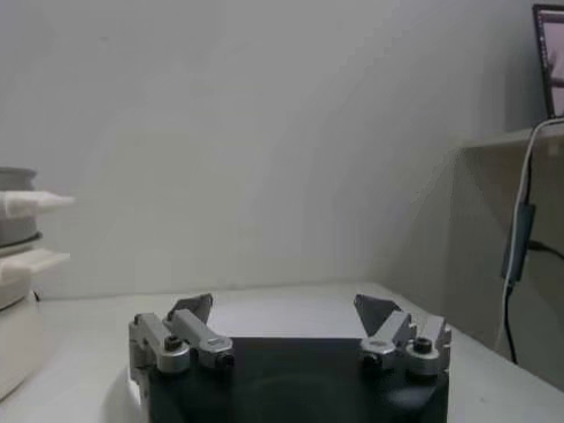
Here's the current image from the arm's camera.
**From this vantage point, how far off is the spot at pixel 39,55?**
I'd estimate 63.5 centimetres.

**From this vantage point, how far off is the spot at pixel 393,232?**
I'd estimate 78.6 centimetres.

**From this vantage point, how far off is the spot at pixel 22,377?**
I'd estimate 36.3 centimetres.

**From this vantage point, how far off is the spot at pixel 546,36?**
I'd estimate 74.9 centimetres.

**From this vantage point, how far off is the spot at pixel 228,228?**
I'd estimate 71.8 centimetres.

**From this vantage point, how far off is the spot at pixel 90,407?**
I'd estimate 34.0 centimetres.

